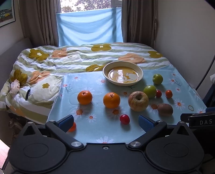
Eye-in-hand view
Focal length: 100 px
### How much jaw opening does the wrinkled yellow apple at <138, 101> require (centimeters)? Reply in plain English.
The real width of the wrinkled yellow apple at <138, 101> is roughly 7.1 cm.

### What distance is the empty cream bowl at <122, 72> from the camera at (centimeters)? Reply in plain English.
The depth of the empty cream bowl at <122, 72> is 50.3 cm.

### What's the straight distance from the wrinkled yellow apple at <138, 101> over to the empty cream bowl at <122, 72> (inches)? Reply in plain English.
The estimated distance from the empty cream bowl at <122, 72> to the wrinkled yellow apple at <138, 101> is 9.1 in.

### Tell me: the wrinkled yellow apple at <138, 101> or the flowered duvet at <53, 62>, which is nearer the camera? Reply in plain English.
Of the wrinkled yellow apple at <138, 101> and the flowered duvet at <53, 62>, the lower depth value goes to the wrinkled yellow apple.

